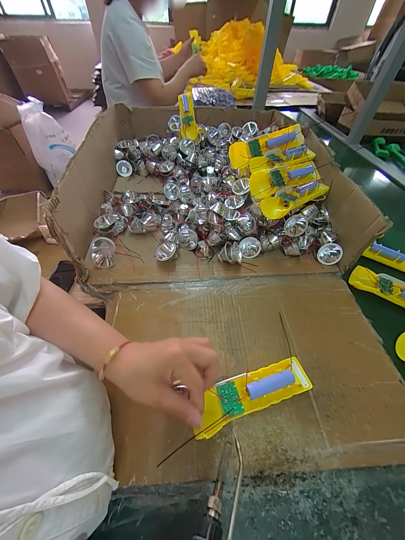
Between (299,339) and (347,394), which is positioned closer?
(347,394)

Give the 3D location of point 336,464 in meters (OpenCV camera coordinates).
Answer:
(0.150, 0.218, 0.227)

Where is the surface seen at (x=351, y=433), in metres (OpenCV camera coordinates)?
(0.178, 0.195, 0.243)

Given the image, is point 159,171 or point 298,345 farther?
point 159,171

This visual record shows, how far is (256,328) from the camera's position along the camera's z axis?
33.1 centimetres

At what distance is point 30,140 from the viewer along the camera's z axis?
103.6 cm

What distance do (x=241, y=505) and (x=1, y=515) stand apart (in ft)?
0.70

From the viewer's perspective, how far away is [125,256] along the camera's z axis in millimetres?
386

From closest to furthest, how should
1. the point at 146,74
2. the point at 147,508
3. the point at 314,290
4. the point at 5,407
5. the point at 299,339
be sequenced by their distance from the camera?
the point at 5,407, the point at 147,508, the point at 299,339, the point at 314,290, the point at 146,74

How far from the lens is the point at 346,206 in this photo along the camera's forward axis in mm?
368

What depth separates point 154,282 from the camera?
1.234 feet

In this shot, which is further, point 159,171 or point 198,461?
point 159,171

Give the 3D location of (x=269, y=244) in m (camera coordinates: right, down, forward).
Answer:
(0.131, -0.050, 0.396)

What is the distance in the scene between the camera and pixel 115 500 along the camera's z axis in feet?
0.72

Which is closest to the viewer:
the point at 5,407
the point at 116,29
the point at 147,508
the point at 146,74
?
the point at 5,407

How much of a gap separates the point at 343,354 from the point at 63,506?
0.35 m

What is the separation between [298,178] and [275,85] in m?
0.98

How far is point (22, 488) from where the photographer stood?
13.7cm

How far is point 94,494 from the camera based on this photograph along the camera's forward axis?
0.17 m

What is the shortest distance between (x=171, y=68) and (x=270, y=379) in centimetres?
113.5

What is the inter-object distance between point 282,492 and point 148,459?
15.2cm

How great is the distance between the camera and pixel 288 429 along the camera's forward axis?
24.9 cm

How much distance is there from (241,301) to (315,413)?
0.18 m
